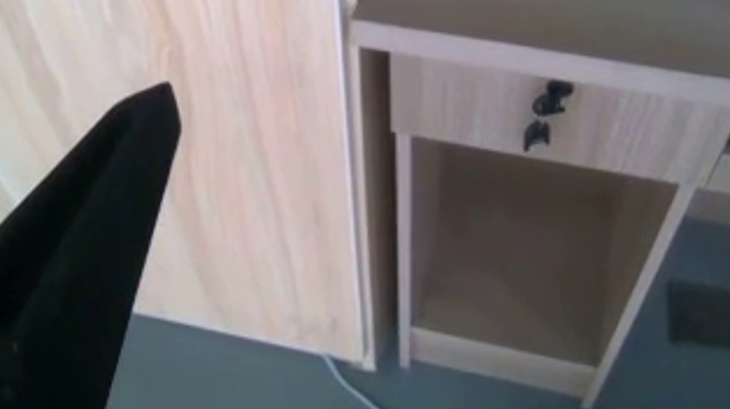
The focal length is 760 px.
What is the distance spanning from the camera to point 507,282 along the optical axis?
104.8 cm

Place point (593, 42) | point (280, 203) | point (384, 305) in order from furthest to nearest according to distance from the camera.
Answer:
1. point (384, 305)
2. point (280, 203)
3. point (593, 42)

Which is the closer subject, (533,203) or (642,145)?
(642,145)

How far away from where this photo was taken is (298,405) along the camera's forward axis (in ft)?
3.539

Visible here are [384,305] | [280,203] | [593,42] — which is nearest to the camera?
[593,42]

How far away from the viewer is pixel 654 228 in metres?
0.759

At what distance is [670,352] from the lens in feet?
3.586

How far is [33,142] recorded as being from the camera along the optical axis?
0.813 meters

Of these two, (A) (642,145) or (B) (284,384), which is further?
(B) (284,384)

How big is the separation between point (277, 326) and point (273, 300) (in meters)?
0.066

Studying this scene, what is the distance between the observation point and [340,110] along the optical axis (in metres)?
0.669

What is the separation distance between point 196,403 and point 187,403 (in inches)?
0.50

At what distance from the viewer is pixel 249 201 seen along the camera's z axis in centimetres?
80.4

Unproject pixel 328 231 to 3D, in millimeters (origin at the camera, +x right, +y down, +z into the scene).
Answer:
(-37, 28, 816)

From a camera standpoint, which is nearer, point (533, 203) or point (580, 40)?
point (580, 40)

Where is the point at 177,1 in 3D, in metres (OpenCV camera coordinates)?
(-0.151, -0.164, 0.610)

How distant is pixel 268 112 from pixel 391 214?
9.50 inches

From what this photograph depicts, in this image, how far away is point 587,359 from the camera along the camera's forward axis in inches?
38.99

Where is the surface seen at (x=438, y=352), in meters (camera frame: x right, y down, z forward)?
(0.101, 0.200, 1.062)

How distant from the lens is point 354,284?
0.890m

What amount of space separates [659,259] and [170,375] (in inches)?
27.02

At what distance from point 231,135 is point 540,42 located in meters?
0.311

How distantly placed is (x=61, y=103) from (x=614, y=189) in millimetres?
760
